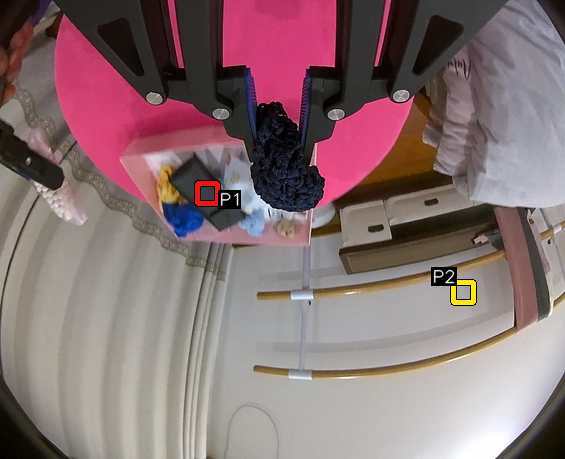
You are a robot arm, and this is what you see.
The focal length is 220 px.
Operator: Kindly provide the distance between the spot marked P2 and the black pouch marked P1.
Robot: distance from the spot marked P2 to the black pouch marked P1 is roughly 155.6 cm
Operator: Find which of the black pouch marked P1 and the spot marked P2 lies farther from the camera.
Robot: Of the black pouch marked P1 and the spot marked P2, the camera is farther from the spot marked P2.
